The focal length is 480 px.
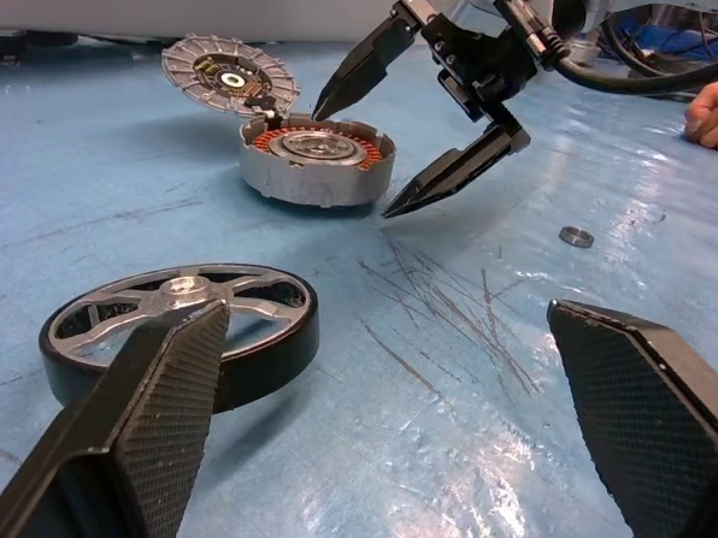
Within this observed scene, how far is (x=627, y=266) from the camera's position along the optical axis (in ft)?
0.911

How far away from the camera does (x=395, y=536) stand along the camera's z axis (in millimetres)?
126

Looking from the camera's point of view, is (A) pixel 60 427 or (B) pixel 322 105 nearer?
(A) pixel 60 427

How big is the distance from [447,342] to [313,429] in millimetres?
72

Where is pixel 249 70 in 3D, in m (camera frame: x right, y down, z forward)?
(-0.077, -0.141, 0.333)

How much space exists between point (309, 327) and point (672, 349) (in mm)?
93

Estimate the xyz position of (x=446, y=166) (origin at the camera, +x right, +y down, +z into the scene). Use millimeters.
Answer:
(44, -52, 242)

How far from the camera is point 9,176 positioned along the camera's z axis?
267 millimetres

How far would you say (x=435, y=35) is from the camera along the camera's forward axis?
0.759 feet

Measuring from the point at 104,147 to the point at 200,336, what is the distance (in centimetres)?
29.0

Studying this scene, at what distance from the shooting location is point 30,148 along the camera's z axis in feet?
0.994

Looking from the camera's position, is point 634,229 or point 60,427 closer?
point 60,427

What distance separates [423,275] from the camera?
9.39 inches

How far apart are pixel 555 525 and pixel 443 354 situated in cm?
7.2

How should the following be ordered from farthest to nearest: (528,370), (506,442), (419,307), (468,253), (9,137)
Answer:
(9,137) > (468,253) > (419,307) > (528,370) > (506,442)

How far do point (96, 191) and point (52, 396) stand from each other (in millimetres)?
154

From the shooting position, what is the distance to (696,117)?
556 mm

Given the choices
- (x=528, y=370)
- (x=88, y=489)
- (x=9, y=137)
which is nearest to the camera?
(x=88, y=489)

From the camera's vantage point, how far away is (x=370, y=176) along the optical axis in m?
0.265

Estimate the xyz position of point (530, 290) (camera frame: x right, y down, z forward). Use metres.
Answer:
(0.087, 0.011, 0.241)

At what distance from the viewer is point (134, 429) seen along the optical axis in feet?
0.203

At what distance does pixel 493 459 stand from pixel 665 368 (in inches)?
3.76

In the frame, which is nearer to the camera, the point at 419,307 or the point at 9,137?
the point at 419,307
